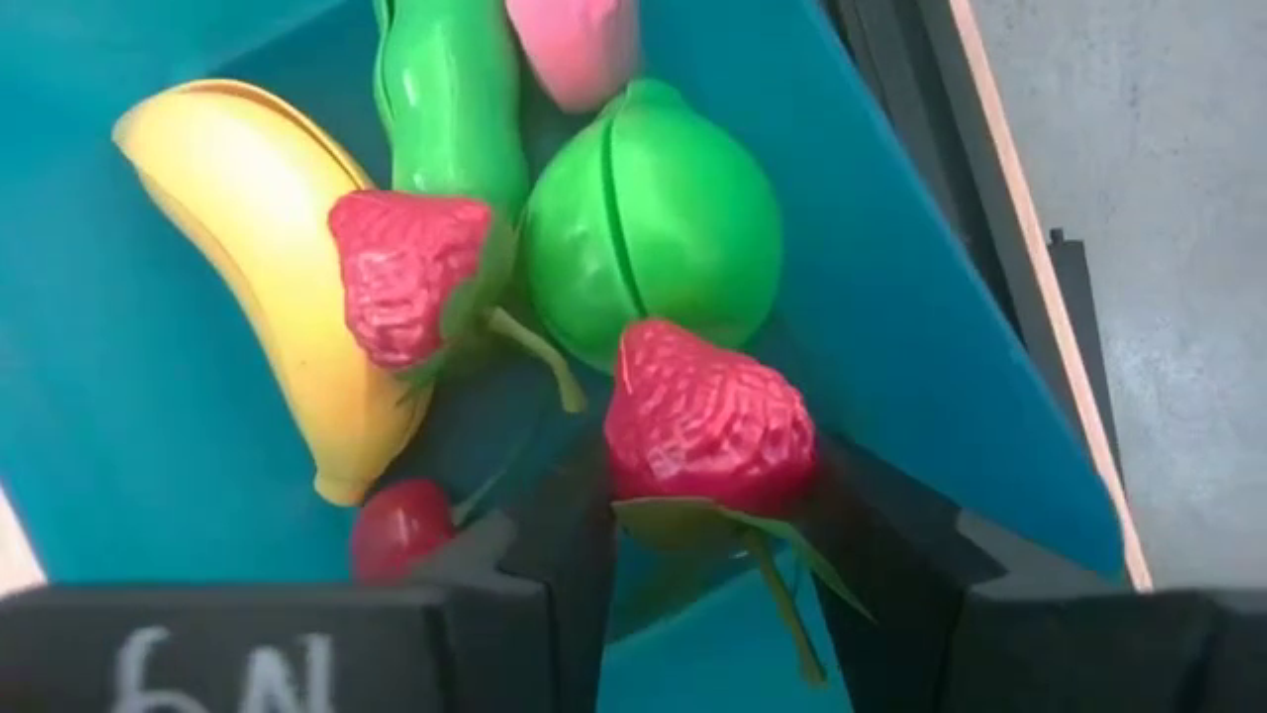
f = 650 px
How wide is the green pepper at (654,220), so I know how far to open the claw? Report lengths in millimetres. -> Roughly 44 millimetres.
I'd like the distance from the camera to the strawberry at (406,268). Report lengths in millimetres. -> I'd estimate 99 millimetres.
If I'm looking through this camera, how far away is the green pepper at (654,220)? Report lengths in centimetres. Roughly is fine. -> Around 10 centimetres.
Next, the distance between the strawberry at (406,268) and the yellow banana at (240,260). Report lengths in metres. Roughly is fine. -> Estimated: 0.04 metres.
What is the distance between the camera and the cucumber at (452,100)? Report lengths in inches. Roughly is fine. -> 5 inches.
